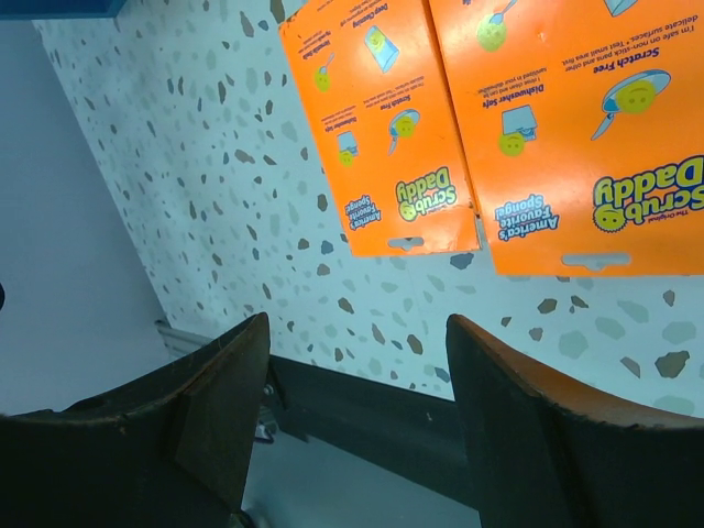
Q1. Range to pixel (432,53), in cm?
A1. 20.1 cm

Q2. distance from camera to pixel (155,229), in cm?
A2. 64.3 cm

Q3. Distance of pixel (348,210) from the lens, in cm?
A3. 28.2 cm

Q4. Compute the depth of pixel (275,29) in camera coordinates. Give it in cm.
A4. 31.9 cm

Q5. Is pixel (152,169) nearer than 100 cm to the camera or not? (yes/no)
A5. yes

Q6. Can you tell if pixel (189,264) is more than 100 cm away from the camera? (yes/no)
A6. no

